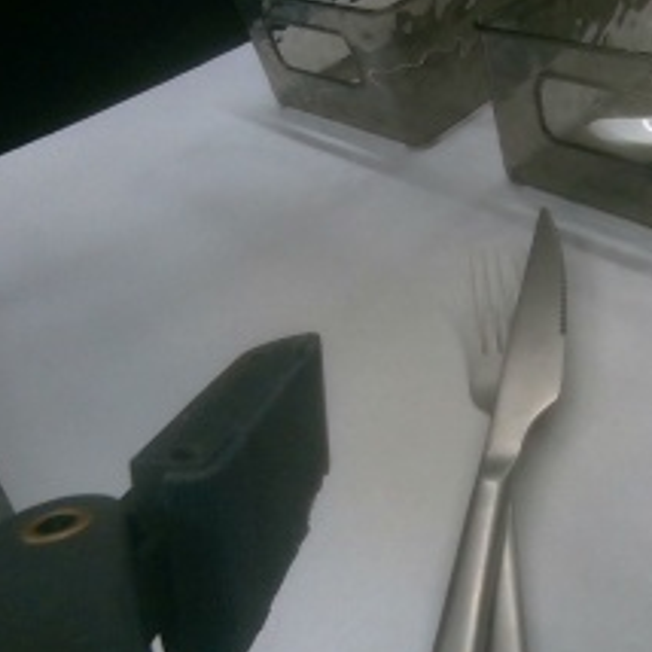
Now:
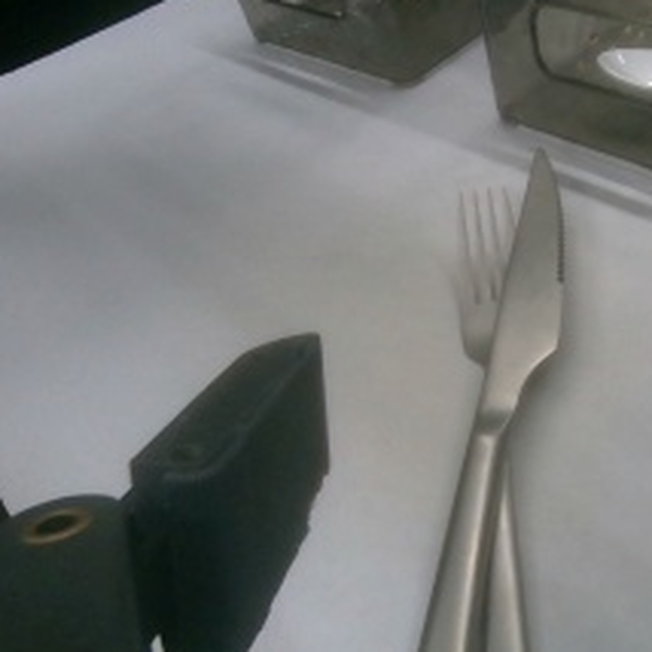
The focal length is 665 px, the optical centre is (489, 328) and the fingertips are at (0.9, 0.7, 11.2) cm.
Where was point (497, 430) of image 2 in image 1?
[501, 475]
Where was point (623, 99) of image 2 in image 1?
[623, 162]
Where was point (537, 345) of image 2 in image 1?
[541, 394]
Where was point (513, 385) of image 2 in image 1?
[517, 431]
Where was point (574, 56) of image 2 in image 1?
[576, 122]
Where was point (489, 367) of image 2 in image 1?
[494, 414]
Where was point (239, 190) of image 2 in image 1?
[261, 243]
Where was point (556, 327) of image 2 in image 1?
[558, 377]
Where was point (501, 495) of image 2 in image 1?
[504, 537]
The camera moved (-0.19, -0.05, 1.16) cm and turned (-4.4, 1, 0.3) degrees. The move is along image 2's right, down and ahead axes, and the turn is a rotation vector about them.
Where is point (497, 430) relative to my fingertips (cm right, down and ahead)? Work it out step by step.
In image 1: (501, 475)
Lens distortion: small
Without the rotation = (501, 475) rotated by (4.4, -1, -0.3) degrees = (490, 422)
Shift in y = 422 - 430 = -8 px, too small to triangulate
Depth by eye ≈ 18.3 cm
Right of the camera = (x - centre x) * depth / focal length = (497 - 489) * 18.3 / 665 = 0.2 cm
Down from the camera = (y - centre y) * depth / focal length = (430 - 328) * 18.3 / 665 = 2.8 cm
Offset = (right, down, depth) - fingertips = (0.2, 2.8, 18.3) - (0.9, 0.7, 11.2) = (-0.7, 2.1, 7.1) cm
Would the fingertips close on that exact spot? no
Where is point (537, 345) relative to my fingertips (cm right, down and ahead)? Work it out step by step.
In image 1: (541, 394)
Lens distortion: small
Without the rotation = (541, 394) rotated by (4.4, -1, -0.3) degrees = (529, 342)
Shift in x = 529 - 537 = -8 px, too small to triangulate
Depth by eye ≈ 19.8 cm
Right of the camera = (x - centre x) * depth / focal length = (537 - 489) * 19.8 / 665 = 1.4 cm
Down from the camera = (y - centre y) * depth / focal length = (345 - 328) * 19.8 / 665 = 0.5 cm
Offset = (right, down, depth) - fingertips = (1.4, 0.5, 19.8) - (0.9, 0.7, 11.2) = (0.5, -0.2, 8.6) cm
Would the fingertips close on that exact spot? no
